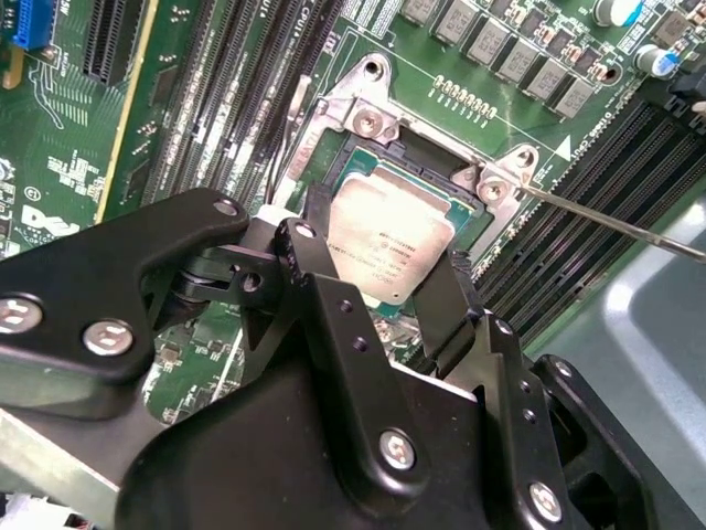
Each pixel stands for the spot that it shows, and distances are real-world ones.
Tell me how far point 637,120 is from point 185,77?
13.5 cm

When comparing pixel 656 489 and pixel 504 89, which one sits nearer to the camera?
pixel 656 489

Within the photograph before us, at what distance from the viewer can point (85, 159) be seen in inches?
5.49

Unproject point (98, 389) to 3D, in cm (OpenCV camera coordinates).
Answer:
(-3.3, 1.7, 5.7)

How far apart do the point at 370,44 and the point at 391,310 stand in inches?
3.59

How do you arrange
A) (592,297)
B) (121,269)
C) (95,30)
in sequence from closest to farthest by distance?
(121,269) < (95,30) < (592,297)

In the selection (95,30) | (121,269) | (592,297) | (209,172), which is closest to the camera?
(121,269)

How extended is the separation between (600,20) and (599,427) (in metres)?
0.106

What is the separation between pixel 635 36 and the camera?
0.121 meters

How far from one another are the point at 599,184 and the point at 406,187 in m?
0.065

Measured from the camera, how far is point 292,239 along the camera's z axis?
0.107 m

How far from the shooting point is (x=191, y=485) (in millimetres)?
52

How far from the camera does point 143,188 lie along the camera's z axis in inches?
5.50

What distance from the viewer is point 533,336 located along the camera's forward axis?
0.181 m

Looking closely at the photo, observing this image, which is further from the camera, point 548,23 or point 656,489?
point 548,23

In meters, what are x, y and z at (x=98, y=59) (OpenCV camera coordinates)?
(-0.068, -0.054, 0.115)

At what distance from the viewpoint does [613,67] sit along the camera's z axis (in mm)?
125

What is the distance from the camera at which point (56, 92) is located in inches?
5.03

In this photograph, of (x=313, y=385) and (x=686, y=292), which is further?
(x=686, y=292)

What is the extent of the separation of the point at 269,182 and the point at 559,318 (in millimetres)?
126

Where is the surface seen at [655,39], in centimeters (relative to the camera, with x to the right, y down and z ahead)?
(8.5, -6.3, 12.1)

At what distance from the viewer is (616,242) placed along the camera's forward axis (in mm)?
157

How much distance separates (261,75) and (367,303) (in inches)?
3.35
